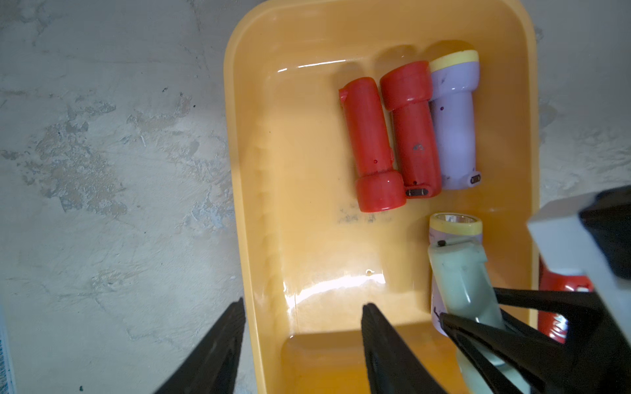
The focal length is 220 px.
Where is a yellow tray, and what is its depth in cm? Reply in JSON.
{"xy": [327, 257], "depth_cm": 25.2}
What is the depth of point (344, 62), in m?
0.237
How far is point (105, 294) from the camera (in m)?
0.254
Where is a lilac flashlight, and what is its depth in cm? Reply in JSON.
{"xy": [454, 69], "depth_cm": 20.1}
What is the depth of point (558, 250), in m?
0.134
